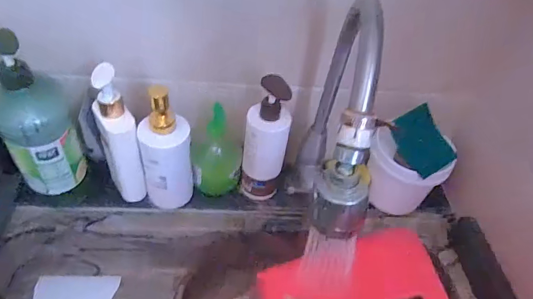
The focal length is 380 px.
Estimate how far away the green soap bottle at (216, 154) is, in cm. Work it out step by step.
Edge pixels: (219, 102), (210, 196)
Actual span ≈ 15.3 cm
Span in the image = √((219 − 210)² + (196 − 102)²) = 94 px
Distance from the camera = focal length × actual span / span in the image = 380 × 15.3 / 94 = 61.9 cm
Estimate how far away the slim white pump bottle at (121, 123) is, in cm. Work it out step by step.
Edge pixels: (98, 63), (138, 201)
Actual span ≈ 20.9 cm
Span in the image = √((138 − 98)² + (201 − 63)²) = 144 px
Distance from the camera = focal length × actual span / span in the image = 380 × 20.9 / 144 = 55.2 cm
